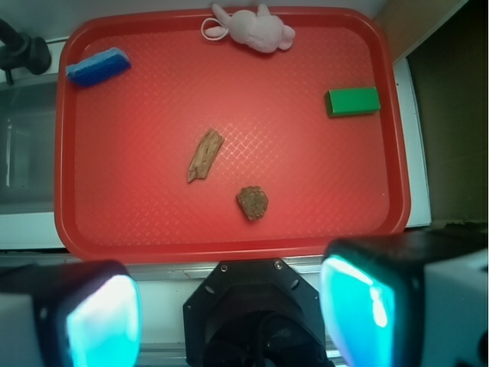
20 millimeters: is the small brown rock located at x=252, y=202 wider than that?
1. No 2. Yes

2

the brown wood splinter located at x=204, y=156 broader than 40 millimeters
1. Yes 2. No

2

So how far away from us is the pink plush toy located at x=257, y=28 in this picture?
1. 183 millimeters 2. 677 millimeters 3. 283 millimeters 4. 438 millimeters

3

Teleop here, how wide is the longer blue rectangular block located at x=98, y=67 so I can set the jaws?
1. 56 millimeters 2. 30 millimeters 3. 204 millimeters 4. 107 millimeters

2

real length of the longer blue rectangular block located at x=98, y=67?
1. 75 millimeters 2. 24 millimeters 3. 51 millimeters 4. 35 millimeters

1

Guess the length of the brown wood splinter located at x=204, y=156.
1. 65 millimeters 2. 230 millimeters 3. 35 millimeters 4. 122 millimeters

1

